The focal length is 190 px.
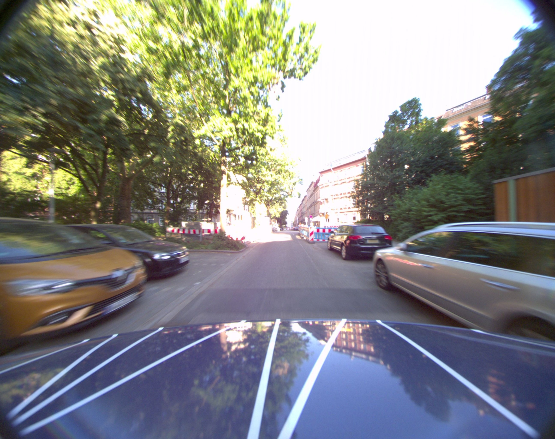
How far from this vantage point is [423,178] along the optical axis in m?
15.0

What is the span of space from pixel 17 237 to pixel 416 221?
1489 cm

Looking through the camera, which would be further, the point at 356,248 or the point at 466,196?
the point at 466,196

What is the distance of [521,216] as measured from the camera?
658 centimetres

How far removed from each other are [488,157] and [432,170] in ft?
17.3

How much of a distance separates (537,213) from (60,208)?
22765 mm

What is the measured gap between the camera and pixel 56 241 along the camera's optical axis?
3.43 meters

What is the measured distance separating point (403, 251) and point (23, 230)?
21.9ft

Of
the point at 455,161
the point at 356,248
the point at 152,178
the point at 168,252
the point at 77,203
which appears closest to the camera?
the point at 168,252

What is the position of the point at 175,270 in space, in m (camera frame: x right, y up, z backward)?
(-2.72, -1.28, -5.15)

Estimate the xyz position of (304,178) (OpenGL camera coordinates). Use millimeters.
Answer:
(3094, 5135, -23070)

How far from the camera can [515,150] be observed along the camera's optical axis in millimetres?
9560

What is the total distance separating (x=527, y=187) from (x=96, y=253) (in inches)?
473

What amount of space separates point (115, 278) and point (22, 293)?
915 mm

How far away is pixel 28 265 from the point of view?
264cm

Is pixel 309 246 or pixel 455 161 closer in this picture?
pixel 309 246

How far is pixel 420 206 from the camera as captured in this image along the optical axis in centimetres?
1136

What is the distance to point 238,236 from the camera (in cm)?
1417

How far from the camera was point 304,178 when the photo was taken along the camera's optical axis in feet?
75.8

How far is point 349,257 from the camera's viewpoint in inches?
284

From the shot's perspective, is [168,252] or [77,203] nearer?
[168,252]

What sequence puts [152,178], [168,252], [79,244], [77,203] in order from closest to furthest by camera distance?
1. [79,244]
2. [168,252]
3. [77,203]
4. [152,178]

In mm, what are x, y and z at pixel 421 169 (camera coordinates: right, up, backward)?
(10426, 3808, -14191)
